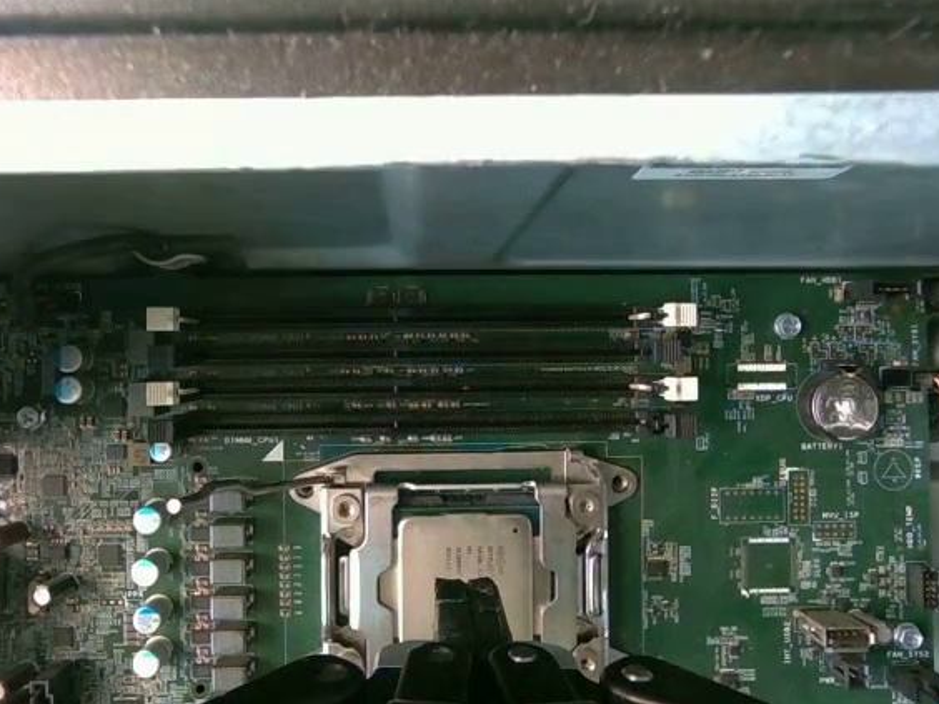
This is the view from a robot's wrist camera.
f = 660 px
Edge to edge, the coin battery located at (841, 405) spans 2 cm.
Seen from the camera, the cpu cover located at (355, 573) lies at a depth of 19 cm.
